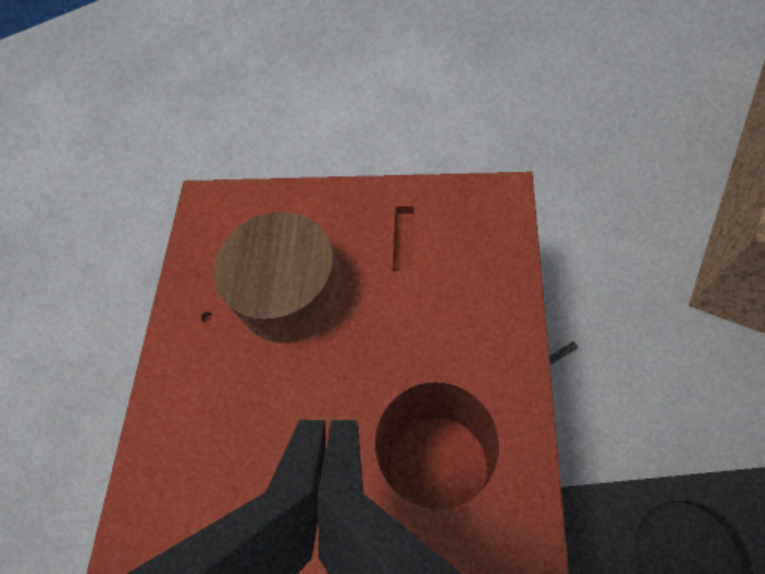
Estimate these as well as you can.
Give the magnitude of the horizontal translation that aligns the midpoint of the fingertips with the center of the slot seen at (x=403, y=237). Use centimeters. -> 8.4
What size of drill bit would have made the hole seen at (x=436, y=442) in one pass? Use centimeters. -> 3.8
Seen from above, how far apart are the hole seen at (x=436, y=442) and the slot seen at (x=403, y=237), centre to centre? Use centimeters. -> 7.4
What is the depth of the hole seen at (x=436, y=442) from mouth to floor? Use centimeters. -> 5.3
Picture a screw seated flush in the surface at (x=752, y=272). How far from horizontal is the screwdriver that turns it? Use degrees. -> 0
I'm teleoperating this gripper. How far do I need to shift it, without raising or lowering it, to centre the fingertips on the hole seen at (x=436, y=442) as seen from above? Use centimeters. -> 2.5
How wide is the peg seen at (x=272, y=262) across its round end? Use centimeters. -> 3.9
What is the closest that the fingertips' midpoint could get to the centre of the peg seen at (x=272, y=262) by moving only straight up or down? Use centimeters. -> 6.8
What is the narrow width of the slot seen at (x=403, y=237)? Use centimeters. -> 0.7
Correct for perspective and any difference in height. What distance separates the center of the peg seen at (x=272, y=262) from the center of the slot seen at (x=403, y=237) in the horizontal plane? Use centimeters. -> 4.5
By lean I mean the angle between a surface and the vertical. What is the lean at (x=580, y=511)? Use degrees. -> 90
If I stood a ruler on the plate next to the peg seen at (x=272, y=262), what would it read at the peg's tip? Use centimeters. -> 2.2
